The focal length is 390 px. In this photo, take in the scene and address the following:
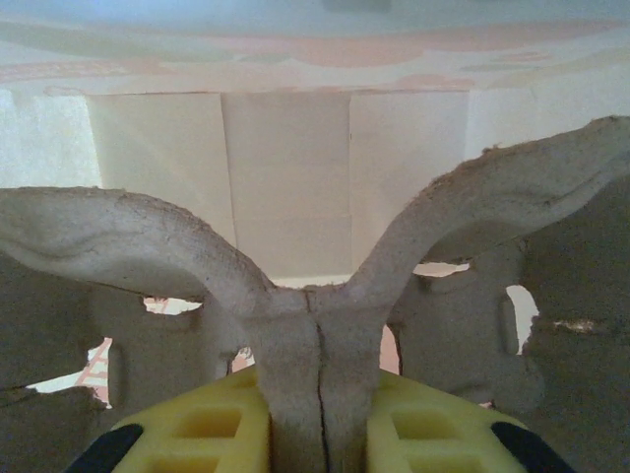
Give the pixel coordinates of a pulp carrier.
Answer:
(149, 237)

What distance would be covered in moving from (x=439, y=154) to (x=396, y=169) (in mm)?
27

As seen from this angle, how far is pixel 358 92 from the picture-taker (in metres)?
0.211

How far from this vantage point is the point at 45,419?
0.103 m

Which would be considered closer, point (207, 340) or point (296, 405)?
point (296, 405)

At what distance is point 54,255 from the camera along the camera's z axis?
0.241ft

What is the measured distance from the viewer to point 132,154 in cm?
21.7

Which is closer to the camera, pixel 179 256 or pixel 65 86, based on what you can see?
pixel 179 256

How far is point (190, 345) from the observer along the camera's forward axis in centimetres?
10.8

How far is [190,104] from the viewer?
20.6 cm

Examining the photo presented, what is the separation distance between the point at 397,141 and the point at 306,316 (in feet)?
0.577

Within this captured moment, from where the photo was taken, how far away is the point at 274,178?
8.71 inches

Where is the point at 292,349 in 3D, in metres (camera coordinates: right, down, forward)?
(-0.003, 0.020, 0.068)

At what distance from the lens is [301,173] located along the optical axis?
0.724 feet

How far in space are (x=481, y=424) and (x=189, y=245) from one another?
0.057m

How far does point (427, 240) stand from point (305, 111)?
0.159m

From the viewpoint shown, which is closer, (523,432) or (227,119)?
(523,432)

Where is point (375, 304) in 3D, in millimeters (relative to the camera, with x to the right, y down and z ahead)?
(12, 12, 69)
